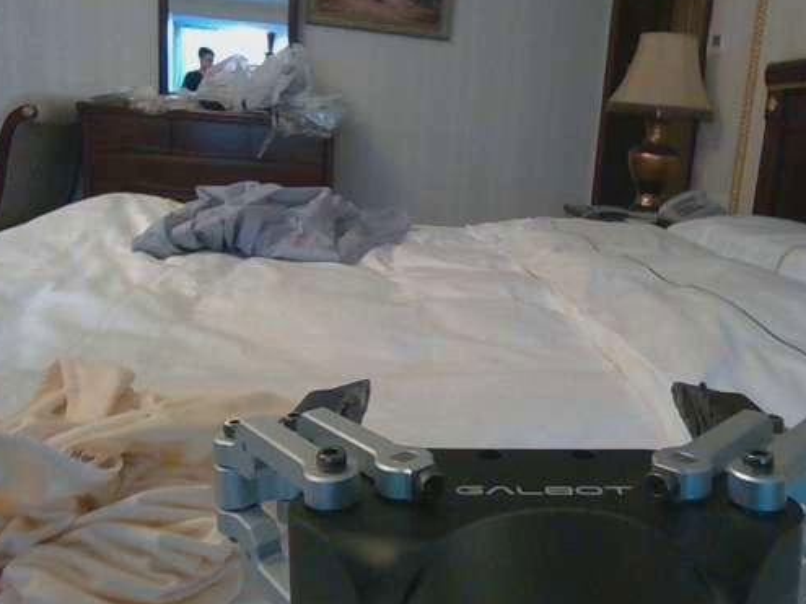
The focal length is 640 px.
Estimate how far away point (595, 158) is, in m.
3.961
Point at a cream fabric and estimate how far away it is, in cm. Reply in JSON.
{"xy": [98, 539], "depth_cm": 33.3}
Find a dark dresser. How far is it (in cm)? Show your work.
Location: (166, 153)
Edge pixels: (83, 149), (332, 158)
Apparent size = √((332 - 83)² + (158 - 149)²) = 249 px
True size ≈ 114.9 cm
Distance from the camera = focal length × true size / apparent size = 640 × 114.9 / 249 = 295.3 cm
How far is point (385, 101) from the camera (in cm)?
369.1
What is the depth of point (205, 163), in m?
3.096
